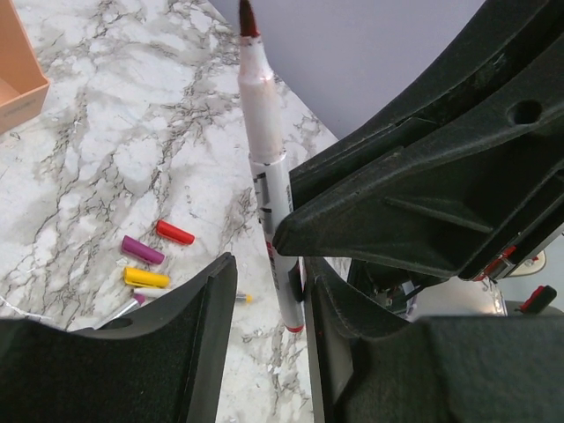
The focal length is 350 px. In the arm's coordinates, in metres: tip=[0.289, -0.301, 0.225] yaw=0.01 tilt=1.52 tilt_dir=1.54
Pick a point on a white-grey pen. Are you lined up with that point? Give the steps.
White-grey pen: at (259, 96)
Where the gripper would land if it went straight down: (268, 259)
Gap right in the picture ≈ -0.054 m
Gap up in the picture ≈ -0.009 m (measured parallel to the ground, though from here the point appears above the landing spot)
Picture right, in the arm's axes = (cos(yaw), sin(yaw)) = (cos(0.01), sin(0.01)) = (1.000, 0.010)
Picture up, in the arm's axes = (-sin(yaw), cos(yaw)) = (-0.010, 1.000)
Move = gap right · picture right + gap up · picture up = -0.054 · (1.000, 0.010) + (-0.009) · (-0.010, 1.000) = (-0.054, -0.010) m
Target = tip + move = (0.289, -0.301) + (-0.054, -0.010) = (0.235, -0.311) m
Length of the move = √((-0.054)² + (-0.010)²) = 0.055 m
Lined up (within 0.02 m)? 0.055 ≥ 0.02, so no
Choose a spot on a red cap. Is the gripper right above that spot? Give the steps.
Red cap: at (165, 229)
Where the gripper would land if it went straight down: (268, 259)
Gap right in the picture ≈ 0.014 m (measured parallel to the ground, though from here the point appears left of the landing spot)
Gap up in the picture ≈ 0.123 m
Picture right, in the arm's axes = (cos(yaw), sin(yaw)) = (cos(0.01), sin(0.01)) = (1.000, 0.010)
Picture up, in the arm's axes = (-sin(yaw), cos(yaw)) = (-0.010, 1.000)
Move = gap right · picture right + gap up · picture up = 0.014 · (1.000, 0.010) + 0.123 · (-0.010, 1.000) = (0.013, 0.123) m
Target = tip + move = (0.289, -0.301) + (0.013, 0.123) = (0.302, -0.178) m
Length of the move = √(0.013² + 0.123²) = 0.124 m
Lined up (within 0.02 m)? 0.124 ≥ 0.02, so no
